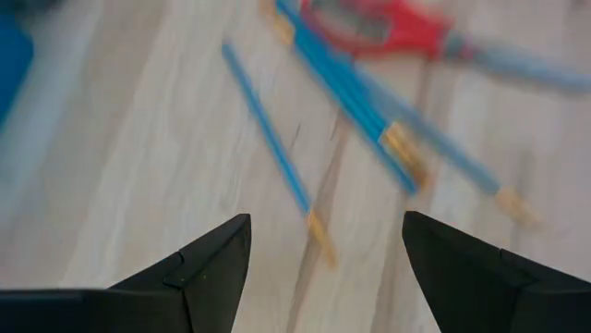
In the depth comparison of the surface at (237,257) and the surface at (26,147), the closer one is the surface at (237,257).
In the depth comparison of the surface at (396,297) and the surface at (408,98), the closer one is the surface at (396,297).
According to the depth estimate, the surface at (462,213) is 0.183 metres from the camera.
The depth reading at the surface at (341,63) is 0.208 metres.
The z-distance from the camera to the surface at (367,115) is 0.199 metres.
